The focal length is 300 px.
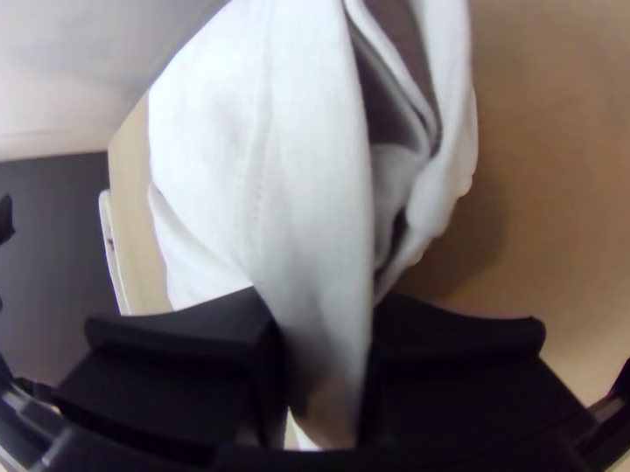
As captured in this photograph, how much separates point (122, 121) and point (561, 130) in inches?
43.99

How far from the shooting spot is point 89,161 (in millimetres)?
1282

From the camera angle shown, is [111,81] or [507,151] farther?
[111,81]

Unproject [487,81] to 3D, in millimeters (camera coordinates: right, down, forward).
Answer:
(70, -60, 94)

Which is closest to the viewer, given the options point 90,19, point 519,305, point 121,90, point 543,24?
point 543,24

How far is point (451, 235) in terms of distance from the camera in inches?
4.79

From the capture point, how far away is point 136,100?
66.4 centimetres

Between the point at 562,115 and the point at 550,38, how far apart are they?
0.105ft

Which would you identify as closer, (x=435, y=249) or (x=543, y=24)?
(x=543, y=24)

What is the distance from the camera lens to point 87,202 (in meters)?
1.271

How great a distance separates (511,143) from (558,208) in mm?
32

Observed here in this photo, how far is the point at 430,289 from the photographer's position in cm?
13.4

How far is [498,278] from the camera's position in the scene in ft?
0.362

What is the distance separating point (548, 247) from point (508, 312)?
0.110ft

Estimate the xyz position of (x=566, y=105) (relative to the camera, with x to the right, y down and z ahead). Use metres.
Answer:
(0.095, -0.045, 0.075)

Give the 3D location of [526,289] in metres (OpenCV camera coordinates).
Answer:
(0.088, 0.025, 0.102)

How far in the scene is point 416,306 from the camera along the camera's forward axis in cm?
6.6

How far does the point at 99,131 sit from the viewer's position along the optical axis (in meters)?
0.897

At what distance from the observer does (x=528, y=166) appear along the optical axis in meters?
0.093

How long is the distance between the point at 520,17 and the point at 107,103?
36.03 inches

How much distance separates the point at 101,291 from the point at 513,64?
5.684ft

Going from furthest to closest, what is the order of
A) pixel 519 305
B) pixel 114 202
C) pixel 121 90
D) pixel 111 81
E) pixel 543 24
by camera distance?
pixel 114 202 → pixel 121 90 → pixel 111 81 → pixel 519 305 → pixel 543 24

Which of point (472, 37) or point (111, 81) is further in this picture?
point (111, 81)
